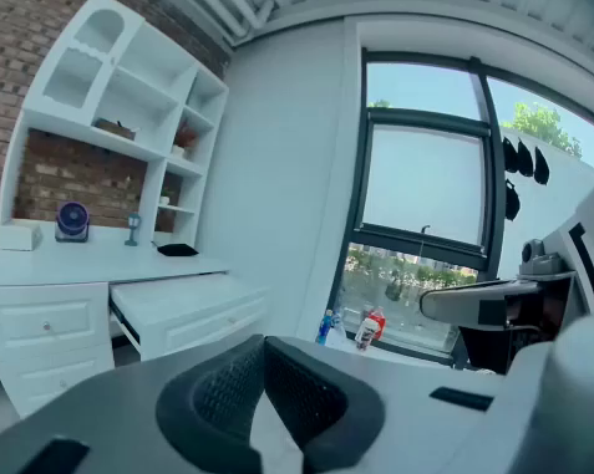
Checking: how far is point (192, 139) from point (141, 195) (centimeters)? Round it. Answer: 47 centimeters
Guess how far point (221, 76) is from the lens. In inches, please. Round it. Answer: 51 inches
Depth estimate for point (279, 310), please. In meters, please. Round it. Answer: 1.01 meters
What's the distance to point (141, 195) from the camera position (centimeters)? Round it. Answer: 87 centimeters
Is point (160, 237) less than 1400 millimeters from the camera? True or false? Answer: true
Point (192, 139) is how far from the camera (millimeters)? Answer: 971 millimeters
